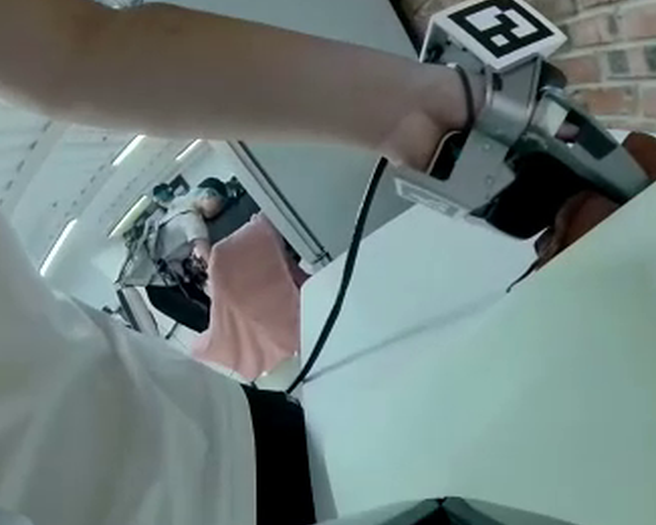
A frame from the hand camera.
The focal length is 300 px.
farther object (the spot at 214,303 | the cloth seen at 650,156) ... spot at 214,303
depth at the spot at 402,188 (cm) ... 20.8
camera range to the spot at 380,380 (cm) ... 25.3
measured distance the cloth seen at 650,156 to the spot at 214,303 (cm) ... 139.5
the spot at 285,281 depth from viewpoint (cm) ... 145.0
